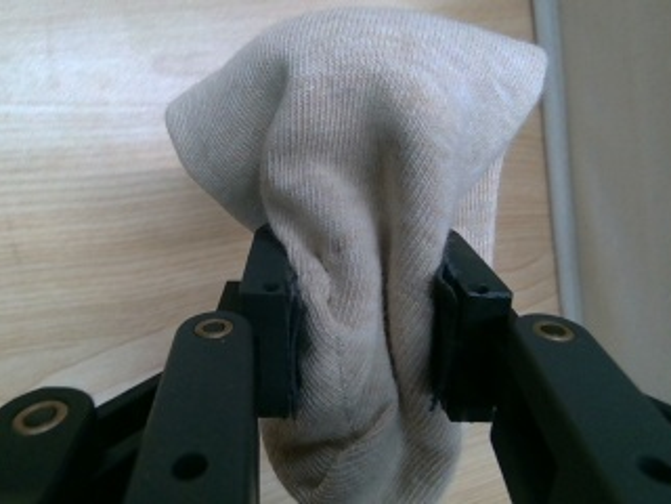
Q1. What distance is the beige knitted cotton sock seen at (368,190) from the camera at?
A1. 0.089 m

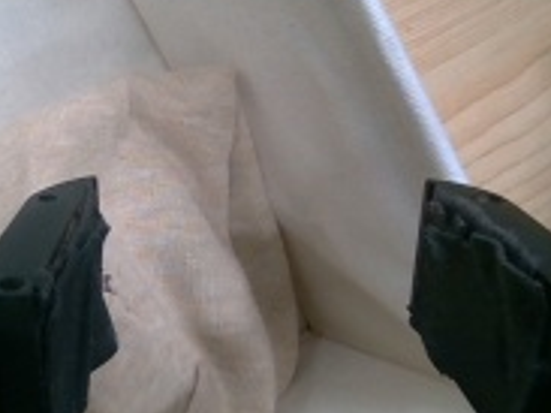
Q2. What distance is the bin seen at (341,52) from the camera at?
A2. 0.131 m

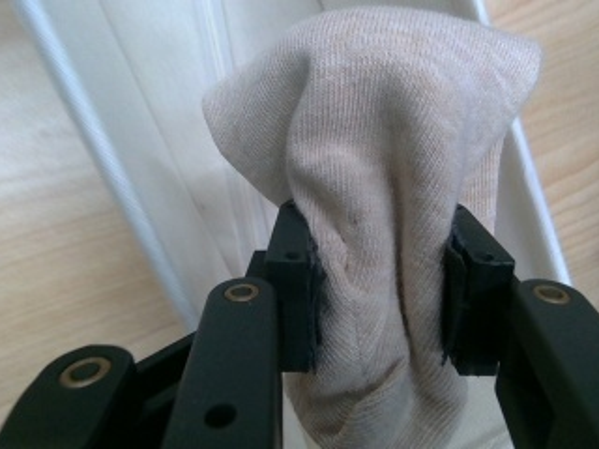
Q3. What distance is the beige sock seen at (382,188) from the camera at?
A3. 0.089 m

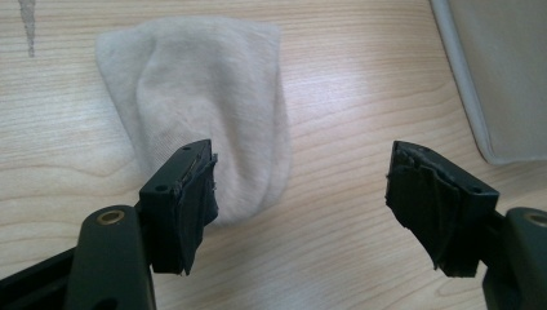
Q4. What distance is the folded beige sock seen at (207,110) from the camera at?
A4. 0.145 m

